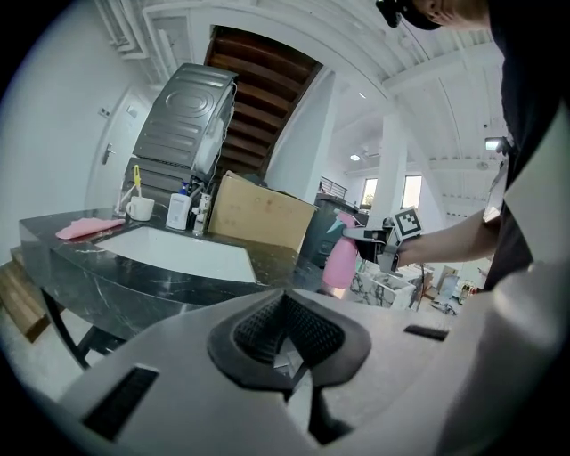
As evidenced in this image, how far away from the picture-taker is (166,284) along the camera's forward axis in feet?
0.580

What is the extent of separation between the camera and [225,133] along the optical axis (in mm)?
1049

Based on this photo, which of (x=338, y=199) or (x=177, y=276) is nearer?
(x=177, y=276)

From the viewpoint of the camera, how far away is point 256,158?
2.222m

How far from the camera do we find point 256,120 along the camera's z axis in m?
1.589

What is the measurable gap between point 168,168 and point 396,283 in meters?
1.831

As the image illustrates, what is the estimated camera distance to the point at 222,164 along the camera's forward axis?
216.7 cm

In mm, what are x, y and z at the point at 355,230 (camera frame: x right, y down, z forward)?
(182, 8, 323)

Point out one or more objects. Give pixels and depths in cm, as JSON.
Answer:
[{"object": "spray bottle", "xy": [339, 259], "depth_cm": 33.6}]

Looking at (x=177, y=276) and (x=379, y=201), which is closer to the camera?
(x=177, y=276)

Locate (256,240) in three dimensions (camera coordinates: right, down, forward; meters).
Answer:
(-0.150, 0.074, 0.705)

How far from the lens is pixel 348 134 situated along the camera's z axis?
3792mm

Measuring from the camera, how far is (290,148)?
1.581m

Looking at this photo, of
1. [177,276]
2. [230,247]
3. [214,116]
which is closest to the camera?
[177,276]

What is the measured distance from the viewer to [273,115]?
1.586 metres

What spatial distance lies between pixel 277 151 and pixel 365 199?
497.3cm

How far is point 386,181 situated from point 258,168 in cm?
205.9

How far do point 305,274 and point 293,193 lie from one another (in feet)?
2.938
